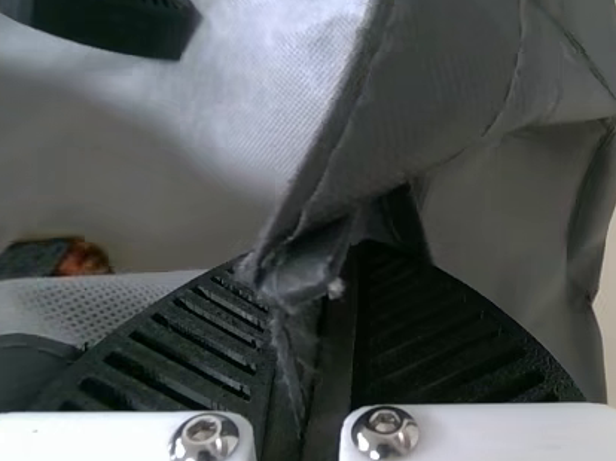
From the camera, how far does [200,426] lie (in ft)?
0.232

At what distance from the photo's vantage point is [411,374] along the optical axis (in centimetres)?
8.4

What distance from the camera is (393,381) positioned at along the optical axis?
0.083m

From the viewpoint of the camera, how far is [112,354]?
3.46 inches

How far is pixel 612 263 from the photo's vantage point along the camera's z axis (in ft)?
1.377

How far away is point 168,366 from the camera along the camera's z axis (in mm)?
86

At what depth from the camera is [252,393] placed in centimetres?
8.2

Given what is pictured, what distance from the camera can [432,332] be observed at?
0.091 m

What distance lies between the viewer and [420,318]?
0.094m
